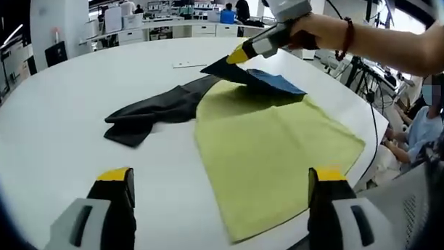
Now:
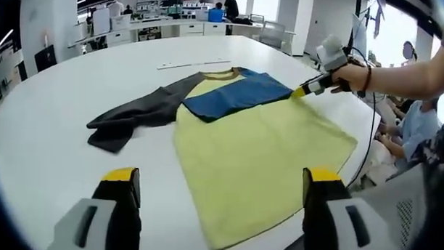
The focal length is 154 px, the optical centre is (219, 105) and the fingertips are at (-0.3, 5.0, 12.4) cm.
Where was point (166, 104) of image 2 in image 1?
[185, 101]
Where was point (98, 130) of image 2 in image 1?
[115, 125]
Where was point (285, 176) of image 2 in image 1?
[297, 174]
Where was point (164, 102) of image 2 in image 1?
[183, 100]
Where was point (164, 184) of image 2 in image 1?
[184, 178]
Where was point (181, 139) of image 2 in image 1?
[201, 135]
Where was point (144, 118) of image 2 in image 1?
[164, 114]
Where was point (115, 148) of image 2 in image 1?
[133, 142]
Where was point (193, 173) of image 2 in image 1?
[213, 168]
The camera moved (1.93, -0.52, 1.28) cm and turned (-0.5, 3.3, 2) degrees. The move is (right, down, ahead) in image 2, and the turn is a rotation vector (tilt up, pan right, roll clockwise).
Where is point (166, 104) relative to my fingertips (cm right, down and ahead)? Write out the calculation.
Same point in image 1: (185, 101)
Lens distortion: small
With the camera's turn undone = (185, 101) rotated by (0.5, -3.3, -2) degrees = (175, 101)
Shift in x = 175 - 166 = 9 px, too small to triangulate
Estimated depth ~ 32.4 cm
Right of the camera ~ -11.7 cm
Down from the camera ~ -0.3 cm
From the fingertips = (right, down, depth) - fingertips = (-11.7, -0.3, 32.4) - (-0.3, 5.0, 12.4) = (-11.4, -5.3, 20.0) cm
Would the fingertips close on that exact spot? no
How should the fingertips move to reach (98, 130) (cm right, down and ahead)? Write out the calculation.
Same point in image 1: (115, 125)
Lens distortion: too large to triangulate
Estimated depth ~ 23.3 cm
Right of the camera ~ -24.3 cm
Down from the camera ~ 4.9 cm
From the fingertips = (right, down, depth) - fingertips = (-24.3, 4.9, 23.3) - (-0.3, 5.0, 12.4) = (-24.0, -0.1, 10.9) cm
Would the fingertips close on that exact spot? no
